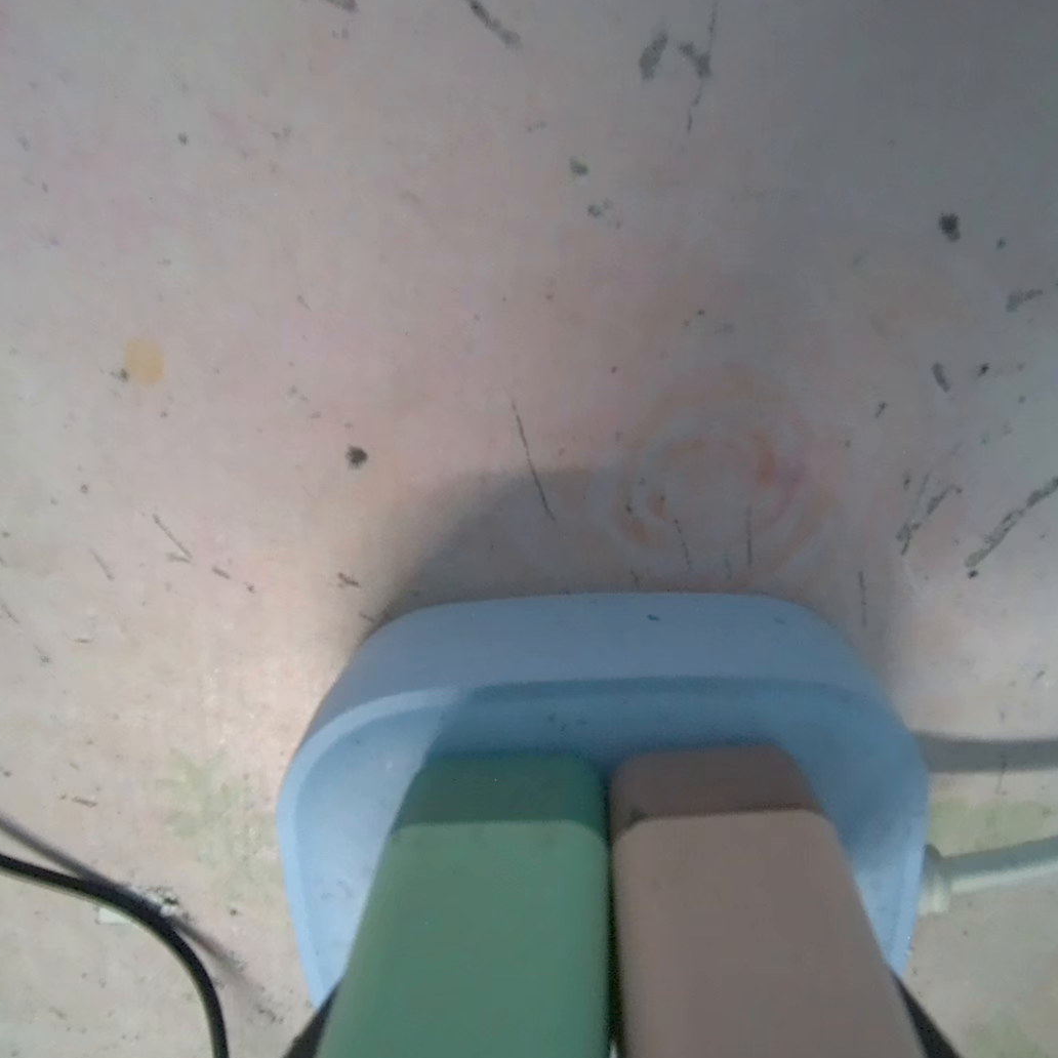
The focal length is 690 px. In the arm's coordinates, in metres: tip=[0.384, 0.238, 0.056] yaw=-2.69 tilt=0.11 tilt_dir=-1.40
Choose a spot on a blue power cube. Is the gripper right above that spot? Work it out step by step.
Blue power cube: at (340, 777)
Going straight down, the gripper lands at: (598, 767)
Error right in the image ≈ -0.035 m
Error up in the image ≈ 0.022 m
Image right, in the arm's axes = (cos(yaw), sin(yaw)) = (cos(-2.69), sin(-2.69)) = (-0.900, -0.436)
Image up, in the arm's axes = (-sin(yaw), cos(yaw)) = (0.436, -0.900)
Move = error right * image right + error up * image up = -0.035 * (-0.900, -0.436) + 0.022 * (0.436, -0.900) = (0.041, -0.005) m
Target = tip + move = (0.384, 0.238) + (0.041, -0.005) = (0.425, 0.233) m
Length of the move = sqrt(0.041^2 + (-0.005)^2) = 0.041 m
Lined up (within 0.02 m)? 0.041 >= 0.02, so no
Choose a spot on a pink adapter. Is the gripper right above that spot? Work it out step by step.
Pink adapter: at (735, 938)
Going straight down, the gripper lands at: (598, 767)
Error right in the image ≈ 0.013 m
Error up in the image ≈ 0.024 m, after correcting for the viewing angle (in raw pixels, the point is below the landing spot)
Image right, in the arm's axes = (cos(yaw), sin(yaw)) = (cos(-2.69), sin(-2.69)) = (-0.900, -0.436)
Image up, in the arm's axes = (-sin(yaw), cos(yaw)) = (0.436, -0.900)
Move = error right * image right + error up * image up = 0.013 * (-0.900, -0.436) + 0.024 * (0.436, -0.900) = (-0.001, -0.027) m
Target = tip + move = (0.384, 0.238) + (-0.001, -0.027) = (0.383, 0.211) m
Length of the move = sqrt((-0.001)^2 + (-0.027)^2) = 0.027 m
Lined up (within 0.02 m)? 0.027 >= 0.02, so no
